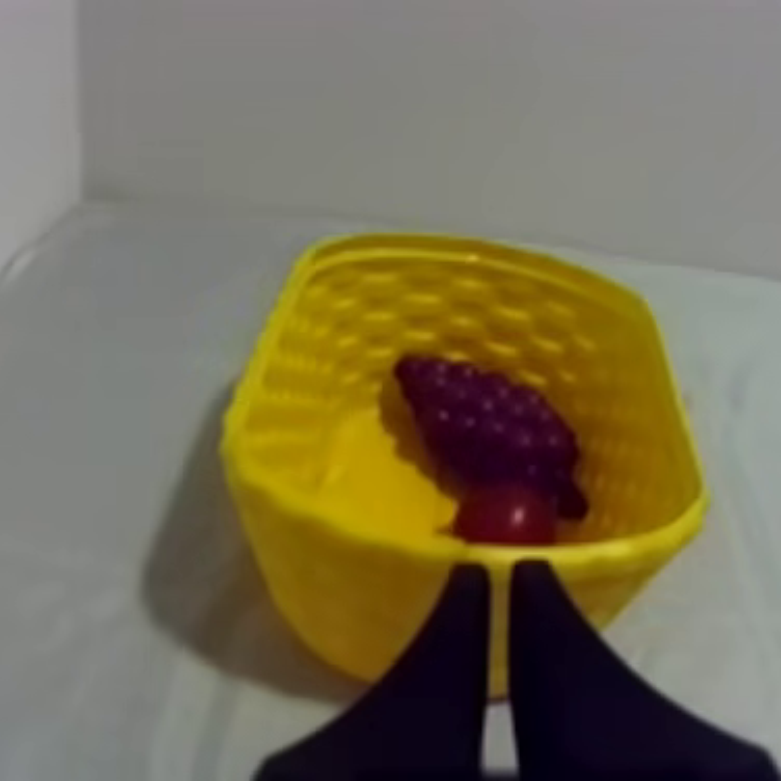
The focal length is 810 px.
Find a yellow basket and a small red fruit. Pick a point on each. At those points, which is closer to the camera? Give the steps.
Yellow basket: pixel (314, 374), depth ≈ 43.3 cm
Small red fruit: pixel (503, 516), depth ≈ 37.3 cm
Comparison: 37.3 < 43.3
Closer: small red fruit
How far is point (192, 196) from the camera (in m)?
0.710
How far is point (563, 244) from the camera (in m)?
0.737
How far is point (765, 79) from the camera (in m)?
0.645
